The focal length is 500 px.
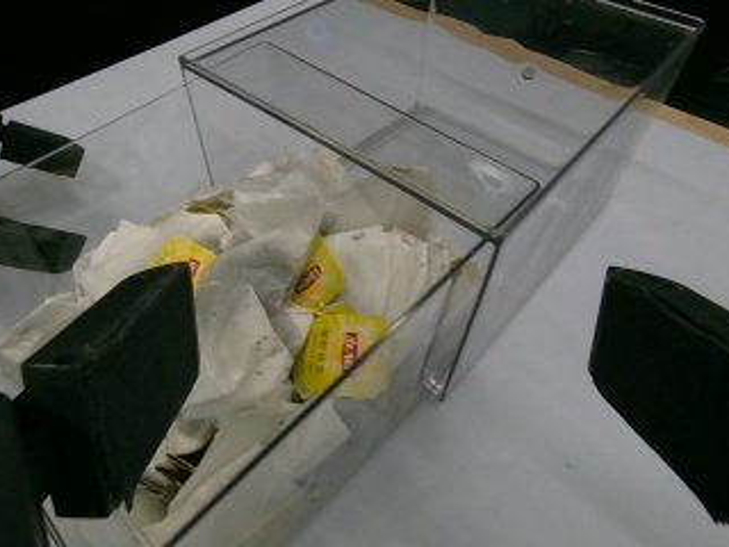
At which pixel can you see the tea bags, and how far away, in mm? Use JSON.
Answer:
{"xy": [326, 331], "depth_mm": 184}

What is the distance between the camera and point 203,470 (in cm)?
14.9

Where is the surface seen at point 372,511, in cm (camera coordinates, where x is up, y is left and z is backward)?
(-9.6, -0.3, -20.0)

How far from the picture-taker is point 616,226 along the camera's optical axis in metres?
0.307

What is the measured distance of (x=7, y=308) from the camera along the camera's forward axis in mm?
201

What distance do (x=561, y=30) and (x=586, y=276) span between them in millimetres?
138

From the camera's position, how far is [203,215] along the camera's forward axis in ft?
0.677

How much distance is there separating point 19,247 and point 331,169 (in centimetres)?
12.9

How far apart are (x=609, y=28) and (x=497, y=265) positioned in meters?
0.185

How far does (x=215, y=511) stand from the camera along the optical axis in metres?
0.109

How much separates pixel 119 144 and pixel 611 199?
28.8 centimetres

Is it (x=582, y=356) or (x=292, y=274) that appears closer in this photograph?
(x=292, y=274)

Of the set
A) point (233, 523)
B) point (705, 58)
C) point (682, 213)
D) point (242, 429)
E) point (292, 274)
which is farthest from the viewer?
point (705, 58)

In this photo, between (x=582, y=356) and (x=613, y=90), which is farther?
(x=613, y=90)

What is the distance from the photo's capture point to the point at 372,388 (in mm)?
148

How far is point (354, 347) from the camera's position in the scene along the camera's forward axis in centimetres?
17.6

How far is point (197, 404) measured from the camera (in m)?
0.138

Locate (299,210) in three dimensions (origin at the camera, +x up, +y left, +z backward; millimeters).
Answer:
(24, 25, -187)
